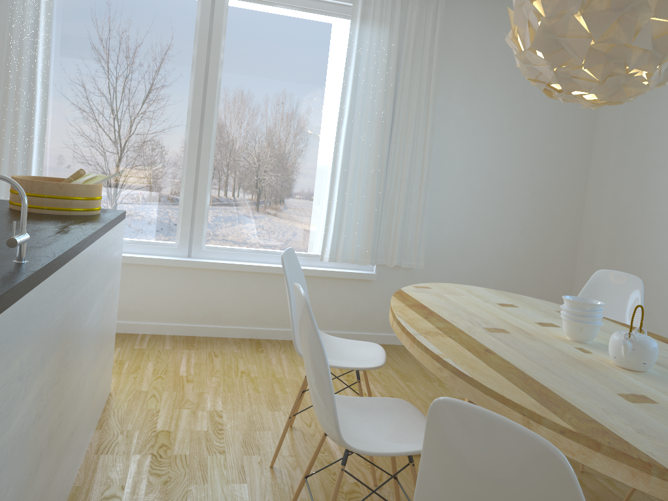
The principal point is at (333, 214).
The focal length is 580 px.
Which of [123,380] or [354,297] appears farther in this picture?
[354,297]

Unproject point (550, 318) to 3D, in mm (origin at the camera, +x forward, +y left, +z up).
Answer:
(2557, -961, -460)

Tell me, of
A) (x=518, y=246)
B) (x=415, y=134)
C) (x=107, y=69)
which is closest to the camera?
(x=107, y=69)

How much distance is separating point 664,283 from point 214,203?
310 cm

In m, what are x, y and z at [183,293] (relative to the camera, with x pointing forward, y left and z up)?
(4.05, 1.06, -0.56)

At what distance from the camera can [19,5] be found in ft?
11.8

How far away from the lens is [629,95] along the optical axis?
1937mm

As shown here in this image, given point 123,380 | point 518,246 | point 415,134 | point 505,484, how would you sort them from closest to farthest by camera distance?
point 505,484 → point 123,380 → point 415,134 → point 518,246

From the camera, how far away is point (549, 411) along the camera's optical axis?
145cm

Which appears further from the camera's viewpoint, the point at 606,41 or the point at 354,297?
the point at 354,297

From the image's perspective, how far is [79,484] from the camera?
2.15 m

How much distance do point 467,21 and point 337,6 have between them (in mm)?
985

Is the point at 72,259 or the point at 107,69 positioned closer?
the point at 72,259

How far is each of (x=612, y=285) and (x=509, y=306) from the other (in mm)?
795

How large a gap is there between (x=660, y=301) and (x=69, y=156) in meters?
4.07

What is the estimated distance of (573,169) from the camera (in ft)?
15.2

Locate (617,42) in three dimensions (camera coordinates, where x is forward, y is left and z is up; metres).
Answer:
(1.76, -0.86, 0.52)

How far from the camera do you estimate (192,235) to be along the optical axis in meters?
4.14

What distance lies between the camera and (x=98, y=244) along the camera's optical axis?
2215 millimetres

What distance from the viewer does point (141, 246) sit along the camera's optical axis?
4.02 m

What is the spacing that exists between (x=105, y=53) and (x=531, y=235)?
3434mm

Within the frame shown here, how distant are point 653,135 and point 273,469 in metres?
3.38

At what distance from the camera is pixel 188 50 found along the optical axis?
399 centimetres
